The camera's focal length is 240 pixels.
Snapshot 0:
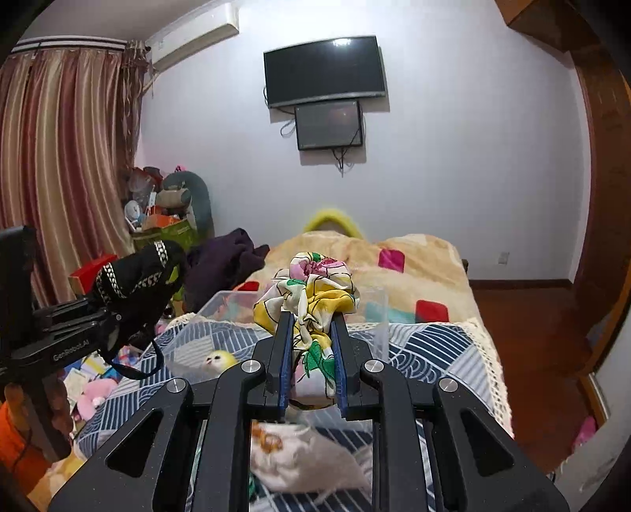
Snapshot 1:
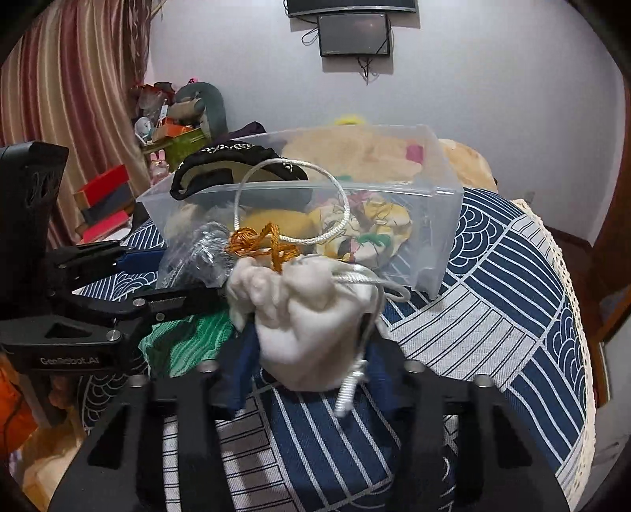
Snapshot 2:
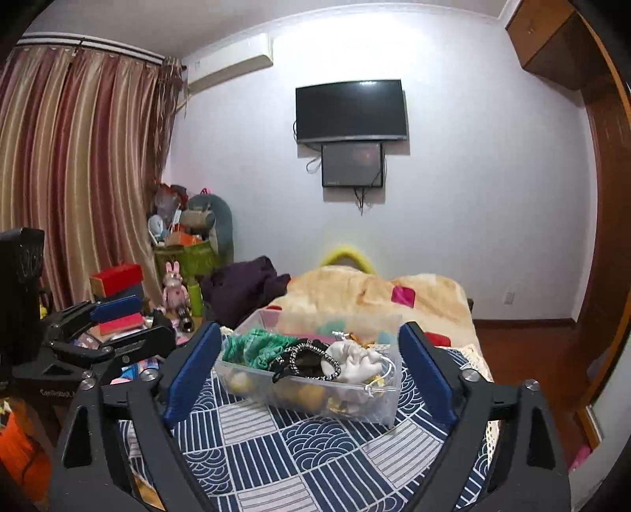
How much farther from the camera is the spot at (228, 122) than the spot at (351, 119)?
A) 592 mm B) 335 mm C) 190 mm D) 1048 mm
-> B
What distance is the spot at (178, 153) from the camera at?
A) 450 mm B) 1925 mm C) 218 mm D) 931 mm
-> B
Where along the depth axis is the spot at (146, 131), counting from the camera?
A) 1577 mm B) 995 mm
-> A
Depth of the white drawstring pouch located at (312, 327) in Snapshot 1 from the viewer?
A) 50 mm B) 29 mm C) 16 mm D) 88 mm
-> D
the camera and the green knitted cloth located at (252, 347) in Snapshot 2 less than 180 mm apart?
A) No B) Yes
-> A
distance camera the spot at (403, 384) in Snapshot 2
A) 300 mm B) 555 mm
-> A
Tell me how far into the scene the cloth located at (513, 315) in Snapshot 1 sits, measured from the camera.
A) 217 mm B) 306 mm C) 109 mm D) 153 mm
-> C
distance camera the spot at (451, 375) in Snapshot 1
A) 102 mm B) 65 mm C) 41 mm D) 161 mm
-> A
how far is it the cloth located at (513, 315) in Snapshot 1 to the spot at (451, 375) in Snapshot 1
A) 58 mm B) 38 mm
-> A
